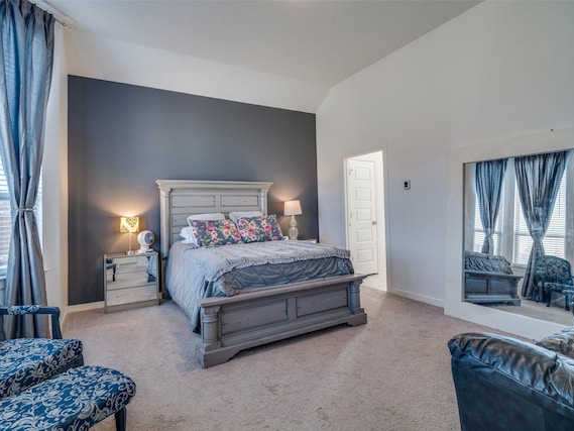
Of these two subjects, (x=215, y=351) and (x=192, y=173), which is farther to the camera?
(x=192, y=173)

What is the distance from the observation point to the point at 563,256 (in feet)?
8.62

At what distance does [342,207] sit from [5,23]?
4472 millimetres

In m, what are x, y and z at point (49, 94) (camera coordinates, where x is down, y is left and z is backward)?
(-1.18, 2.32, -2.75)

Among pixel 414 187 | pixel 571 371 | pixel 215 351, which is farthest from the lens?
pixel 414 187

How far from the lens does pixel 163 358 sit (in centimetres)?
237

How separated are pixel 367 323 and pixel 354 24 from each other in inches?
128

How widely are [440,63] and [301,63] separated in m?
1.74

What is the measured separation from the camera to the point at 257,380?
2086 millimetres

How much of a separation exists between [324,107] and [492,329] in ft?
13.4

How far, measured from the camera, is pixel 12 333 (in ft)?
7.08

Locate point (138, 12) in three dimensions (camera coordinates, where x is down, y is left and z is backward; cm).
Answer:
(-205, 150, -289)

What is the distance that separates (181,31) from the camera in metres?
3.25

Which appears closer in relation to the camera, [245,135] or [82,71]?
[82,71]

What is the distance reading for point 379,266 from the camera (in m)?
5.58

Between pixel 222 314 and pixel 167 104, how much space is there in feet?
10.6

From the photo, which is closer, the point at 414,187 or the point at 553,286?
the point at 553,286

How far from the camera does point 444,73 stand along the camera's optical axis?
11.4ft

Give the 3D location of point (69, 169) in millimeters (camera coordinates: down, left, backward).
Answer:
(-575, 2704, -3499)

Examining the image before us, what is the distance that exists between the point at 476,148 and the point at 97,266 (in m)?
4.64

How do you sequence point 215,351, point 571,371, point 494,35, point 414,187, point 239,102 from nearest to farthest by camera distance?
point 571,371 → point 215,351 → point 494,35 → point 414,187 → point 239,102

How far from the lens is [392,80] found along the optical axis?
4033mm

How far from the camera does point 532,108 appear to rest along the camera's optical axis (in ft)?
9.28
